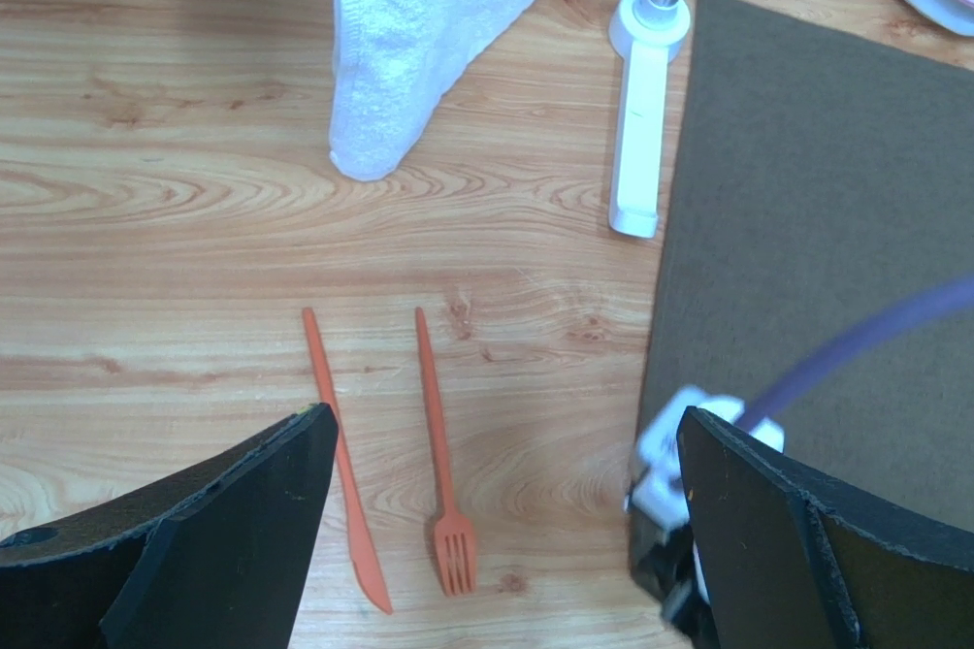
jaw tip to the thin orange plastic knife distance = 255 mm
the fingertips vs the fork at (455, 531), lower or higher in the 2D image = higher
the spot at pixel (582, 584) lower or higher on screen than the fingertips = lower
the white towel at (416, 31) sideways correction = left 44 mm
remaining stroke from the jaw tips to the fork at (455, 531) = 69 mm
